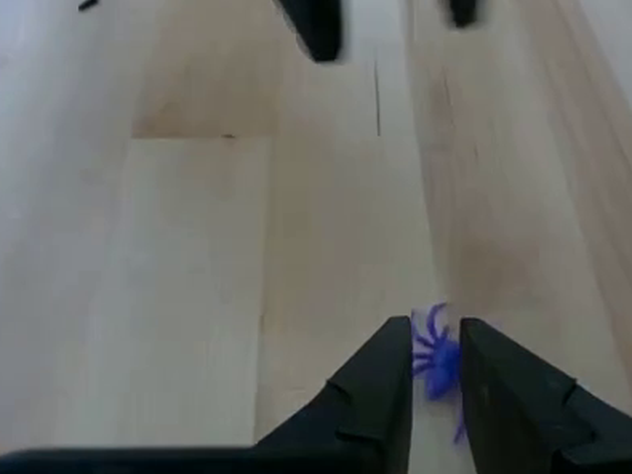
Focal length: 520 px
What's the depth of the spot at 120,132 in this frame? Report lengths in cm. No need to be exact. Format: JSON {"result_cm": 17}
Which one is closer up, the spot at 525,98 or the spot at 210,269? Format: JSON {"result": "spot at 210,269"}
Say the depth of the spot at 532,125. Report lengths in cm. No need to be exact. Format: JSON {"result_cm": 16}
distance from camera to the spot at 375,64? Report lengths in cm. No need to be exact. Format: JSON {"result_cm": 18}
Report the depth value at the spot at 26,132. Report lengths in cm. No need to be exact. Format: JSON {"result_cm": 17}
